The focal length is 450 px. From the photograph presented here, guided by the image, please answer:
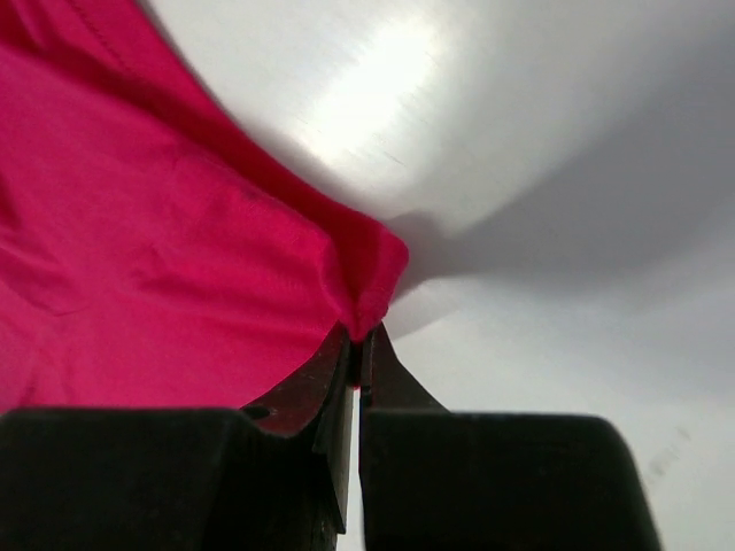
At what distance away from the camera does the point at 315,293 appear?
0.168 metres

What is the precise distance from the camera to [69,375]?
0.939ft

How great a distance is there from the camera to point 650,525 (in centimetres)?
3.0

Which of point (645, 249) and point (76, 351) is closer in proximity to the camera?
point (645, 249)

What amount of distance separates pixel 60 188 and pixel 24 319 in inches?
4.79

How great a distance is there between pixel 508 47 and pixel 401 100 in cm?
3.2

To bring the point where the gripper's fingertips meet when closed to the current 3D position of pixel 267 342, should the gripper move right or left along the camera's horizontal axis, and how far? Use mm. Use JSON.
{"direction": "left", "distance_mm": 42}

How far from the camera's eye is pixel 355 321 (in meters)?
0.142

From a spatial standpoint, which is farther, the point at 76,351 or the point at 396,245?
the point at 76,351

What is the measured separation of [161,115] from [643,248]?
16.0cm

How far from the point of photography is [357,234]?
15.4cm

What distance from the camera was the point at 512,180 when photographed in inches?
4.97

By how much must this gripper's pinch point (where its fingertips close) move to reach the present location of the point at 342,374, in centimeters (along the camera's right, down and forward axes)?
(-0.2, 0.4, -5.0)

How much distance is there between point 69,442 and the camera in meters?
0.033

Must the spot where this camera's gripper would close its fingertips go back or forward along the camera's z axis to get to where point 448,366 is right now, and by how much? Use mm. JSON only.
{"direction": "forward", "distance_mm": 27}

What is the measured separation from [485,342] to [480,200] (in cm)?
5.5

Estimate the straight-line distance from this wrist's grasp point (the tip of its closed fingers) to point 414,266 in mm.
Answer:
29

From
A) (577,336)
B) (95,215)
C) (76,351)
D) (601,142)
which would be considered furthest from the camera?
(76,351)

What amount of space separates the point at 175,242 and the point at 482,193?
123 millimetres

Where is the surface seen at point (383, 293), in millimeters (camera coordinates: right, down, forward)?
(2, 7, 152)

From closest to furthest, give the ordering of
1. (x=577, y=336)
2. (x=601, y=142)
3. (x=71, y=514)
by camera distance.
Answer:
(x=71, y=514)
(x=601, y=142)
(x=577, y=336)

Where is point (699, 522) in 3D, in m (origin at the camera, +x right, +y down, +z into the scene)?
(0.118, 0.091, 0.163)

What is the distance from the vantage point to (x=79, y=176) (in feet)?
0.608

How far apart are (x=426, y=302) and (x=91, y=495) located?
0.138 m

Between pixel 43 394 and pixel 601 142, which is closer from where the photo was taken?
pixel 601 142

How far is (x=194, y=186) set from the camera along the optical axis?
0.164 metres

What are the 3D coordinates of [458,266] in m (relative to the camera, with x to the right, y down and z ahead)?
(0.027, -0.002, 0.149)
